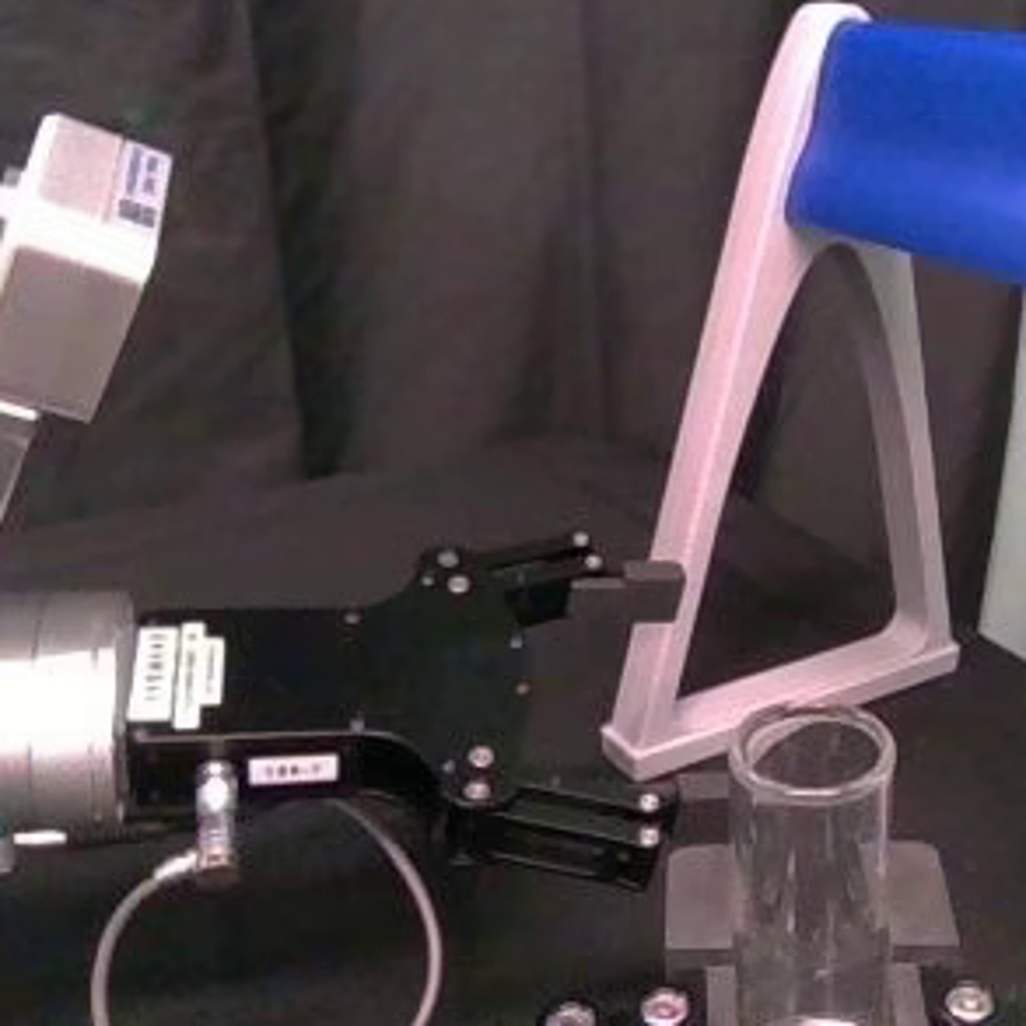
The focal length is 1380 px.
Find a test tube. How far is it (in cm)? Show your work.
Pixel: (814, 768)
Opposite edges: (737, 938), (887, 938)
Span in the image = 887 - 737 = 150 px
Real span ≈ 1.5 cm
Depth = focal length * real span / span in the image = 1380 * 1.5 / 150 = 13.8 cm
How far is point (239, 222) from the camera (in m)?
0.727
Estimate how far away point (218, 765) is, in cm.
33.2
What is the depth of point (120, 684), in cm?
32.7
